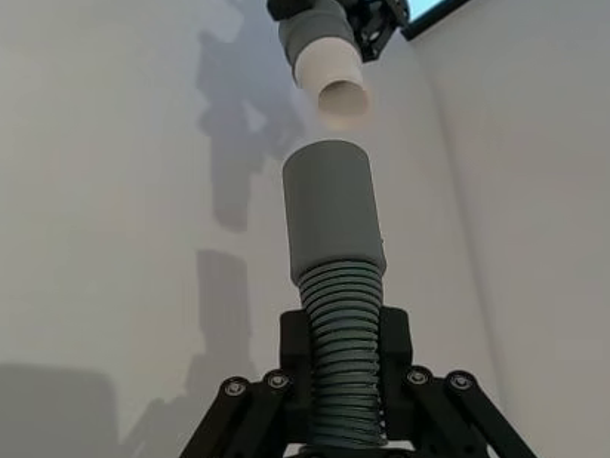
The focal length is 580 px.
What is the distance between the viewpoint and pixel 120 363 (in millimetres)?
230

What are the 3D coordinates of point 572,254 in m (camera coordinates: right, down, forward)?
(0.246, 0.023, 0.527)

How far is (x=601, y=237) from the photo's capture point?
0.515m

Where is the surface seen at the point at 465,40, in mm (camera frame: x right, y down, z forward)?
(219, -256, 796)

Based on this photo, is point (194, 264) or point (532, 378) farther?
point (532, 378)

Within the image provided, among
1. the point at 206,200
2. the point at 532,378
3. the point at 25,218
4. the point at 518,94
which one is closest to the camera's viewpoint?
the point at 25,218

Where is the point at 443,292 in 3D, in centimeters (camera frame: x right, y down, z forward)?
(11.8, 5.4, 49.0)

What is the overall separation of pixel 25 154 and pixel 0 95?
30mm

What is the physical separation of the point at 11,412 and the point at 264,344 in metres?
0.126

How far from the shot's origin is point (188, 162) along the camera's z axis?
0.316 metres

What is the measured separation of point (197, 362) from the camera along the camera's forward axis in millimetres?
257

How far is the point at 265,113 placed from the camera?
0.387 meters

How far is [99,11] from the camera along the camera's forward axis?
327 mm

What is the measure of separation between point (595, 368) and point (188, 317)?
360 millimetres

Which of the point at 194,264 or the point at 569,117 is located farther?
the point at 569,117

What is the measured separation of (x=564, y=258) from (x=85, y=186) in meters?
0.433

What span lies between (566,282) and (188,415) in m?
0.398

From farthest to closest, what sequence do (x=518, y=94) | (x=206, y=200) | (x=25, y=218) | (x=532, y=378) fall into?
(x=518, y=94) > (x=532, y=378) > (x=206, y=200) > (x=25, y=218)

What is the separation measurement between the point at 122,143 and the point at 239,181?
2.80 inches

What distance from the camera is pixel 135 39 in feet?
1.106

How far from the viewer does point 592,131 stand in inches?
22.67

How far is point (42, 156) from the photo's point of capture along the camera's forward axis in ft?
0.830

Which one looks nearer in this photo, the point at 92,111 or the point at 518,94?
the point at 92,111
